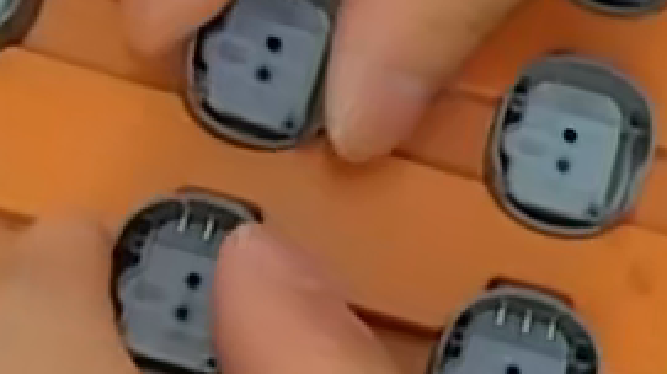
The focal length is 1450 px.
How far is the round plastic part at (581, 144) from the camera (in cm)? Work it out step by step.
Edges: (571, 54), (571, 235)
True span ≈ 2.9 cm
Apparent span = 235 - 54 = 181 px
Distance = focal length * true span / apparent span = 1450 * 2.9 / 181 = 23.2 cm
